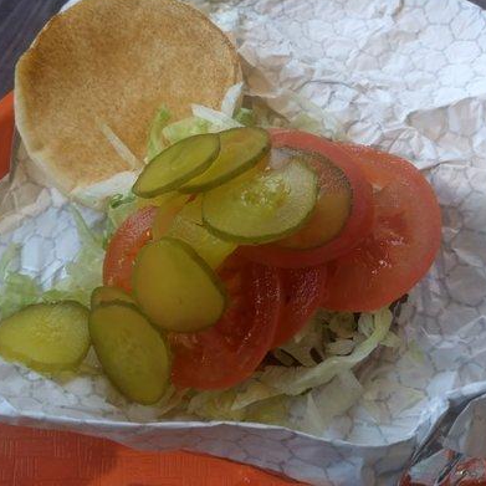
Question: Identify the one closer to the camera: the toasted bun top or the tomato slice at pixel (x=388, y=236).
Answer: the tomato slice

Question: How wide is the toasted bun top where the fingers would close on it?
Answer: 10.8 cm

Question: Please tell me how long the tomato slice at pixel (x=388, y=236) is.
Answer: 6.6 cm

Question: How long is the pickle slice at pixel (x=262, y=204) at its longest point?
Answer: 4.6 cm

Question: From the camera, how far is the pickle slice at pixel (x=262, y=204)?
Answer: 44.7 cm

